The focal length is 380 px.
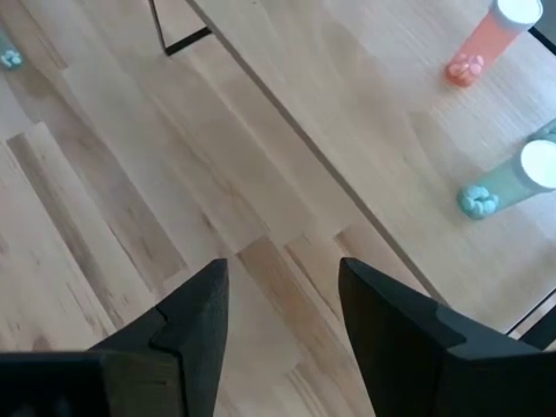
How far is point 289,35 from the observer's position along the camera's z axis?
0.913ft

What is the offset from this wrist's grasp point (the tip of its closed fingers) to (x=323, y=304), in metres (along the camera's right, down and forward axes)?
(0.041, 0.075, 0.259)

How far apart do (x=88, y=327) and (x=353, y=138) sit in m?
0.290

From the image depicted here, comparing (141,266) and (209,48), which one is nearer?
(141,266)

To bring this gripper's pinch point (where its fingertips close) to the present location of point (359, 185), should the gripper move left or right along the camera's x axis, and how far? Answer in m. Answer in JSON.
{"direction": "right", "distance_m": 0.049}

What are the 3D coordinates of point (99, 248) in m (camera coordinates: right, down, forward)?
(-0.179, 0.040, 0.361)

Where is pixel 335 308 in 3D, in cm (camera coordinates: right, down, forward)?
(5.5, 9.8, 36.9)

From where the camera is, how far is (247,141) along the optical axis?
0.412 m

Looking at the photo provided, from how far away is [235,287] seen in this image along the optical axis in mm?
364

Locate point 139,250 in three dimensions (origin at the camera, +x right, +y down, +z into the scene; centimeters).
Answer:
(-13.8, 4.2, 36.5)

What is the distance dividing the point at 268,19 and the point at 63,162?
262mm

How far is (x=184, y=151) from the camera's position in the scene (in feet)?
1.317

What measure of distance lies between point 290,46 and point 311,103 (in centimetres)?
5.0

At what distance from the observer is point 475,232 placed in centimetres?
24.5

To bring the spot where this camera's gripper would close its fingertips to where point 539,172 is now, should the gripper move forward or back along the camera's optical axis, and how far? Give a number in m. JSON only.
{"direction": "forward", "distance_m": 0.081}

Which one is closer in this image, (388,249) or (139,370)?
(139,370)

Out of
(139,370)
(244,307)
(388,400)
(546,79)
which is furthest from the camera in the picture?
(244,307)

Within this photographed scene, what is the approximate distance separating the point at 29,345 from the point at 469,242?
0.375 metres

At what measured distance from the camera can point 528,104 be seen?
10.97 inches

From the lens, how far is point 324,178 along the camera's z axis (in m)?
0.408

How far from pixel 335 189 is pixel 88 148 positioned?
27.0 centimetres

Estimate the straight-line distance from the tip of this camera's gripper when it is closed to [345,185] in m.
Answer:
0.150

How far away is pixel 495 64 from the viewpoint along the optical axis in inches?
11.29

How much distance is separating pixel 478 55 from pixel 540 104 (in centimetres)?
6.9

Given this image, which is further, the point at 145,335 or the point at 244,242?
the point at 244,242

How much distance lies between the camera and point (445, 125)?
0.268 meters

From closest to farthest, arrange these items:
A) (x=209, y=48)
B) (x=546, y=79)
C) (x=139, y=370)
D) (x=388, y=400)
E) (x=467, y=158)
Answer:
1. (x=139, y=370)
2. (x=388, y=400)
3. (x=467, y=158)
4. (x=546, y=79)
5. (x=209, y=48)
